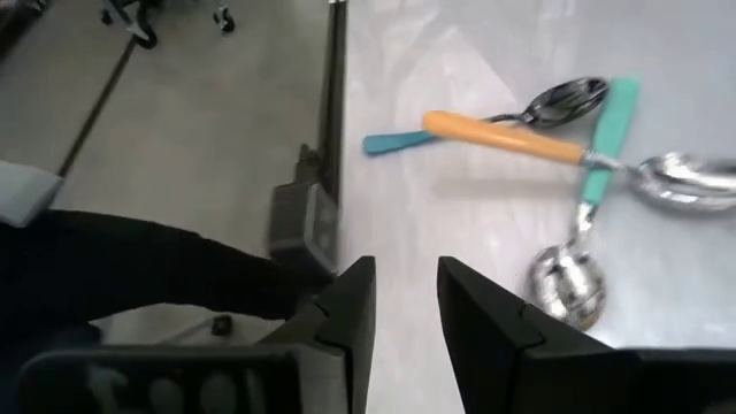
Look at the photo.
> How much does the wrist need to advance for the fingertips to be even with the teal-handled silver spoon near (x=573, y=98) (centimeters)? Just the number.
16.8
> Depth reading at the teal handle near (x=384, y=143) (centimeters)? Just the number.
29.2
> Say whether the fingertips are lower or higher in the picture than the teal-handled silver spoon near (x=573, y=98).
lower
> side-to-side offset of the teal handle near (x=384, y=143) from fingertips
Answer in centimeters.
0.1 to the left
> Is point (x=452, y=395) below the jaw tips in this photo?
yes
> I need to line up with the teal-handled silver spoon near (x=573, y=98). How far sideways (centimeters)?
12.7 to the right
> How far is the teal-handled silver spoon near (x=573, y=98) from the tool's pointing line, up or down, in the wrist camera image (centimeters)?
3.7 up
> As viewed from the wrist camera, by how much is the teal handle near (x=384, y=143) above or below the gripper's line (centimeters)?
0.1 up
